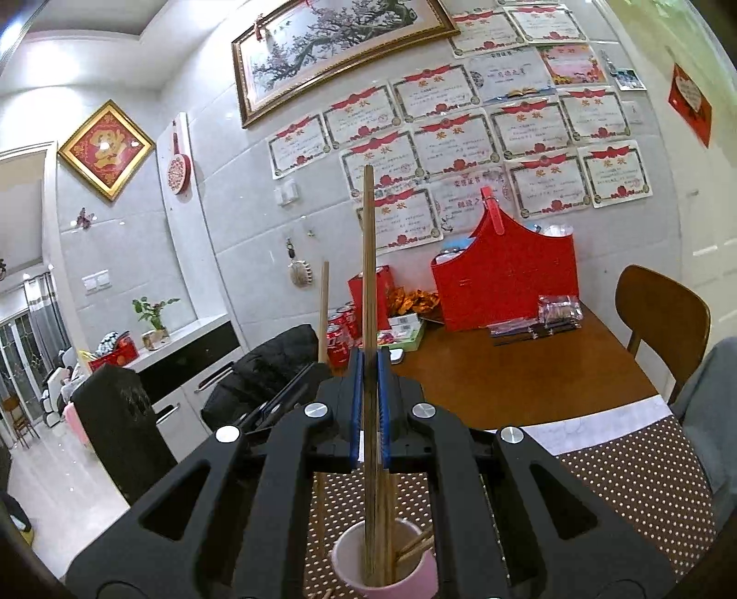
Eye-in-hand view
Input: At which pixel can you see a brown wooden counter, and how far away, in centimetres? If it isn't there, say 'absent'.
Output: (507, 373), 50.5 cm
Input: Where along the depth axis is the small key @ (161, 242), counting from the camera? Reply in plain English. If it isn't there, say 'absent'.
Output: absent
